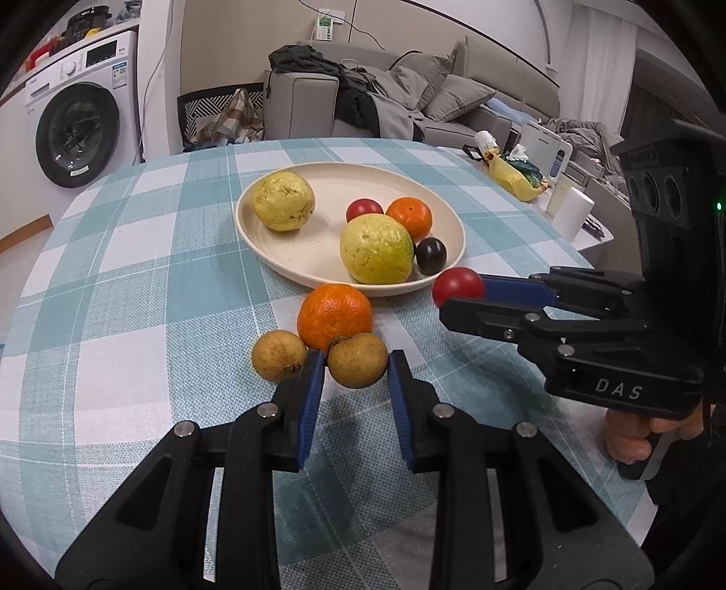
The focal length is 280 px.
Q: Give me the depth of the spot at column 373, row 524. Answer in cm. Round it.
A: ~9 centimeters
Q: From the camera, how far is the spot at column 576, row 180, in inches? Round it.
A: ~22 inches
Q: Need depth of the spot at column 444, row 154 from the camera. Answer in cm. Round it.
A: ~50 centimeters
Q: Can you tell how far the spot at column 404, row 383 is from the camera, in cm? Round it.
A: ~10 centimeters
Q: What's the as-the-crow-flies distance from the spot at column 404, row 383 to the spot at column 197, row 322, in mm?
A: ~134 millimeters
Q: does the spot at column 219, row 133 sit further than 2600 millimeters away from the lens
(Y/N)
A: N
